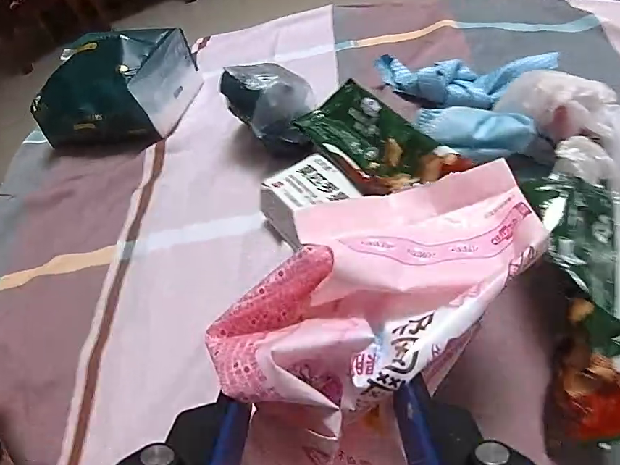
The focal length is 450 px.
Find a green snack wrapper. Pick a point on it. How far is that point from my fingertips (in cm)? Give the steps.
Where the fingertips would meet: pixel (331, 382), depth ≈ 12.9 cm
Green snack wrapper: pixel (359, 133), depth ≈ 26.8 cm
Ahead = object depth − fingertip depth = 26.8 − 12.9 = 13.9 cm
Right of the fingertips ≈ 1.8 cm
Down from the fingertips ≈ -11.4 cm
Total distance = √(ahead² + right² + down²) = √(13.9² + 1.8² + (-11.4)²) = 18.1 cm
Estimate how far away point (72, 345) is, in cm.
25.0
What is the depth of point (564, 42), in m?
0.341
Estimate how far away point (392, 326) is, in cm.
10.9
